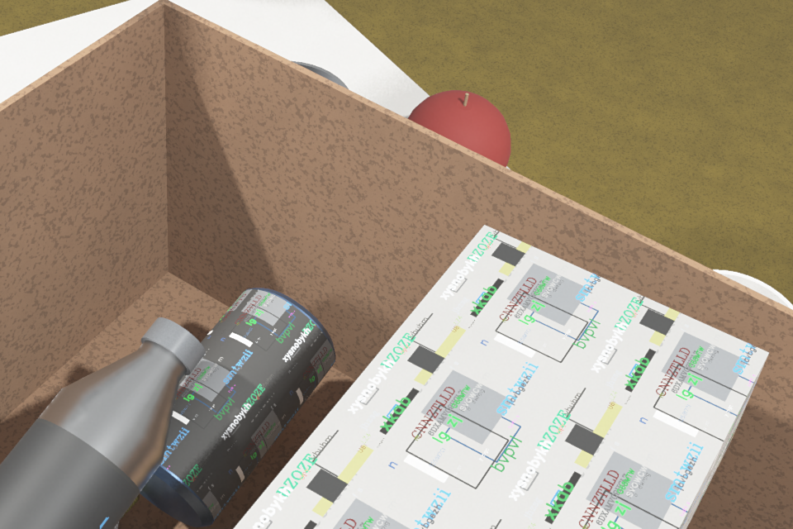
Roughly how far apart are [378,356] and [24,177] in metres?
0.234

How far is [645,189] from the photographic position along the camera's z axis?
2259 mm

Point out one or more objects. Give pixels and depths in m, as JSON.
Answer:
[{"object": "bottle", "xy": [98, 439], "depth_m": 0.518}]

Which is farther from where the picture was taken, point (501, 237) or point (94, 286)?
point (94, 286)

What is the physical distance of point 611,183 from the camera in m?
2.259

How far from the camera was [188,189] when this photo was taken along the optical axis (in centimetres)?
71.3

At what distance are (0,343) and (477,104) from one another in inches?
14.95

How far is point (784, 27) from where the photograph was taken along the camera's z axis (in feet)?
8.992

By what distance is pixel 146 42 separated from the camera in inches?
24.72

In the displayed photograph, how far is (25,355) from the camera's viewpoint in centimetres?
67.1

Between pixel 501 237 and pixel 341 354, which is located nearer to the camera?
pixel 501 237

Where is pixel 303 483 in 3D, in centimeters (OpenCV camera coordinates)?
(-3.5, 8.2, 42.9)

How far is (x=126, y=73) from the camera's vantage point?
62.5 centimetres

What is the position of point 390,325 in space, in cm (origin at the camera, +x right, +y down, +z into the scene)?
(-0.4, 3.7, 68.5)

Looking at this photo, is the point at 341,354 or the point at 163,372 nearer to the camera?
the point at 163,372

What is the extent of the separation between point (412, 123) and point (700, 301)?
16.8 cm

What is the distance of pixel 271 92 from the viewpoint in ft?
2.036

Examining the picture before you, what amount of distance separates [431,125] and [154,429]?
367mm
